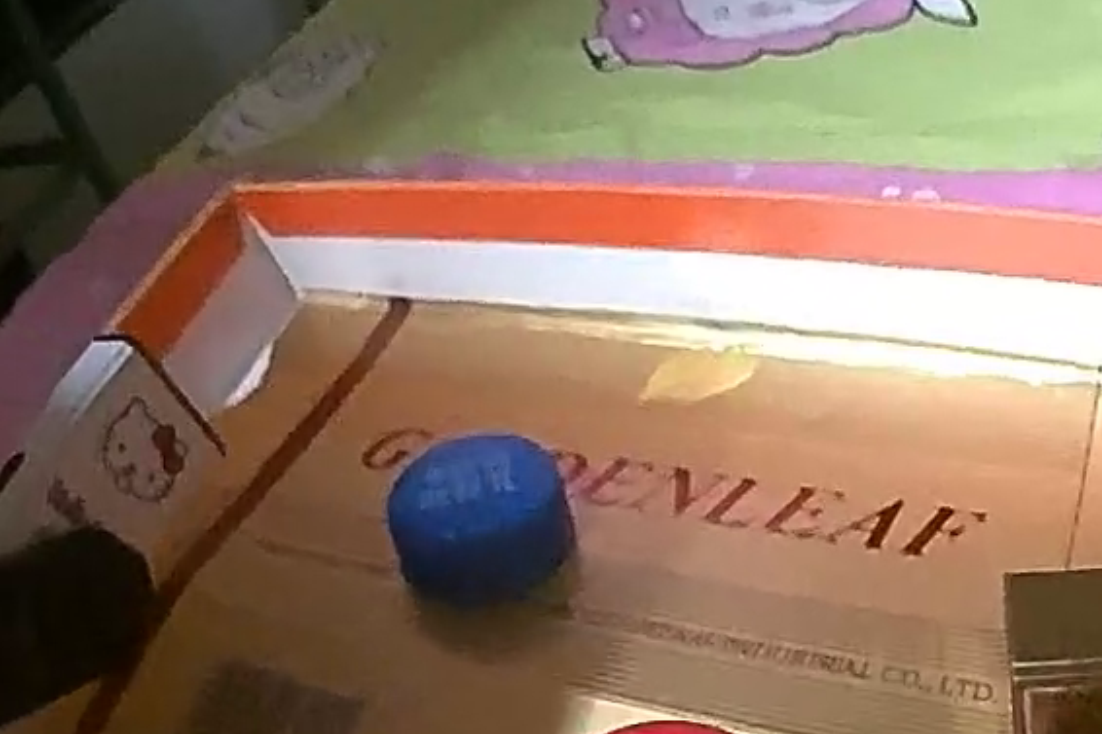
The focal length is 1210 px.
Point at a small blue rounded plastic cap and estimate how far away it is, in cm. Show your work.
Pixel: (479, 520)
Edge pixels: (390, 537), (567, 501)
Apparent size = sqrt((567 - 390)**2 + (537 - 501)**2) = 181 px
Actual size ~ 3.0 cm
Distance = focal length * actual size / apparent size = 1210 * 3.0 / 181 = 20.1 cm
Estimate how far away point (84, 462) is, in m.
0.146
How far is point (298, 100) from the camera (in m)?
0.350
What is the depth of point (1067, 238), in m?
0.188
